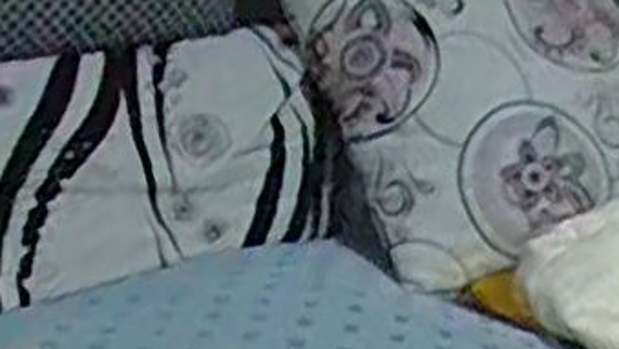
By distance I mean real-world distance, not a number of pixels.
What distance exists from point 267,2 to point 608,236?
50.2 centimetres

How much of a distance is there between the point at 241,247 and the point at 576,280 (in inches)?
15.87

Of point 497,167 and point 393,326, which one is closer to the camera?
point 393,326

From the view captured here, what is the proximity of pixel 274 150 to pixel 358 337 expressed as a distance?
1.292 ft

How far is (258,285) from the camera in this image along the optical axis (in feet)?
4.289

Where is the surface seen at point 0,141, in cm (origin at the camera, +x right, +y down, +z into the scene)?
(-33.2, -3.5, 132.8)

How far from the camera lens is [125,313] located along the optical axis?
49.69 inches

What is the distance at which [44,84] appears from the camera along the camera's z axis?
1.386 meters

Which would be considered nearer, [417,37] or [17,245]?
[17,245]

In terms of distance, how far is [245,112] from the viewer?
4.879 feet

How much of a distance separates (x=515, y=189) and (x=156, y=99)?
437mm

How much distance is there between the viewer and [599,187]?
1.469 metres

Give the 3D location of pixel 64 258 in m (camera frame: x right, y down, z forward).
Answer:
(-0.266, 0.091, 1.341)

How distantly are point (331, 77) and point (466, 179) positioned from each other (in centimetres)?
20.4

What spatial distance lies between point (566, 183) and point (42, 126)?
612mm

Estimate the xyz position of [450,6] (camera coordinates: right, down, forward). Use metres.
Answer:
(0.171, -0.204, 1.490)

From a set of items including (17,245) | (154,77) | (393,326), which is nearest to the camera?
(393,326)

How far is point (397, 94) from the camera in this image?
1.461 meters

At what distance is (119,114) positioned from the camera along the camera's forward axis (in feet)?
4.730

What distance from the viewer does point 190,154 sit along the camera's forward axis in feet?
4.697

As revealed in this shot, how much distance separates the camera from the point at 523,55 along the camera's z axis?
1478 mm

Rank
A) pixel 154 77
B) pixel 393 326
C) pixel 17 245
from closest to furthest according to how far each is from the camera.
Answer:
pixel 393 326 → pixel 17 245 → pixel 154 77

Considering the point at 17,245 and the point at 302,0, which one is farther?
the point at 302,0
